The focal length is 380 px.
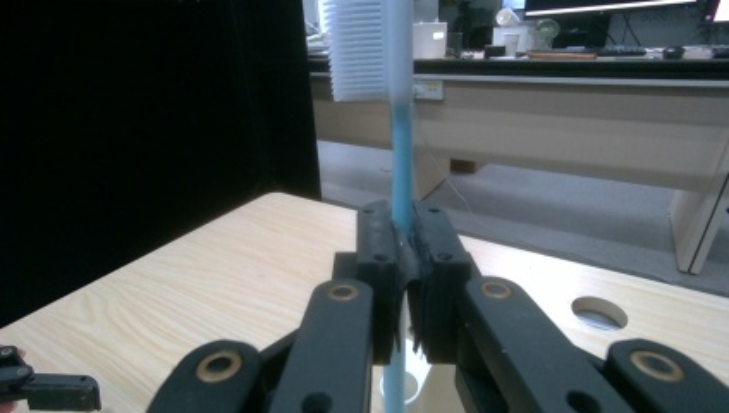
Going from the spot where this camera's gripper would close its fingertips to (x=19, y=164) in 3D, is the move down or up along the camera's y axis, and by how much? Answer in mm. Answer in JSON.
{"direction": "up", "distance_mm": 105}

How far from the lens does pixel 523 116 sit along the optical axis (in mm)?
1469

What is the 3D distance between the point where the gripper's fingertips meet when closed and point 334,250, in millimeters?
401

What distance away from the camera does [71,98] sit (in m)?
0.93

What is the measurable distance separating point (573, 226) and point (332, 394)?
196.9cm

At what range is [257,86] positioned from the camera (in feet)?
4.47

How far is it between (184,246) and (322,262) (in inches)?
8.28

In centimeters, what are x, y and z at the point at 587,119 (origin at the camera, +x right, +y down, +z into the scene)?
(82.4, -31.9, 137.1)

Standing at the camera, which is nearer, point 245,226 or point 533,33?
point 245,226

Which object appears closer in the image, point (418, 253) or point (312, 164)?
point (418, 253)

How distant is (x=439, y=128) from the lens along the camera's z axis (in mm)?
1683

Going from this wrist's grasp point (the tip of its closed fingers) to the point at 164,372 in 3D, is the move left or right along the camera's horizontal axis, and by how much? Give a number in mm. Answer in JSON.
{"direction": "left", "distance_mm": 192}

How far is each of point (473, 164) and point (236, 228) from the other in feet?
6.54

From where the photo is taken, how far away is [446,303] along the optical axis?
0.08 m

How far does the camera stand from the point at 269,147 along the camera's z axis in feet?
4.80

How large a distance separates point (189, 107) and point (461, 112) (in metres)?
1.06

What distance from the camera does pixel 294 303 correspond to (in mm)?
415

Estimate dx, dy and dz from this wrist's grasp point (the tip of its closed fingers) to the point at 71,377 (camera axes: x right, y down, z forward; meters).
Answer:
(-0.197, 0.104, 0.126)

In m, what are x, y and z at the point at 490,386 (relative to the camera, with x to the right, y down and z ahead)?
(0.023, 0.033, 0.069)

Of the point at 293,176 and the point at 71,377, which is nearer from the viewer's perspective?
the point at 71,377

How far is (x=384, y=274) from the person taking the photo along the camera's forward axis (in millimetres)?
77

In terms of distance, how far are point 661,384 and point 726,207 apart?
1684mm

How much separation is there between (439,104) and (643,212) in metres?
1.17

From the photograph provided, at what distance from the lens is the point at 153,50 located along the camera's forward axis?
1.07m

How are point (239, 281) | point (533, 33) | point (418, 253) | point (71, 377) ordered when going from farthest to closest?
point (533, 33) → point (239, 281) → point (71, 377) → point (418, 253)

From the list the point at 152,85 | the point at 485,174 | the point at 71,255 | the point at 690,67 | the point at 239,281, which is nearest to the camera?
the point at 239,281

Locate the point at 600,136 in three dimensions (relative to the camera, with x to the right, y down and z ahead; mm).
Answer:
(876, -256, 1373)
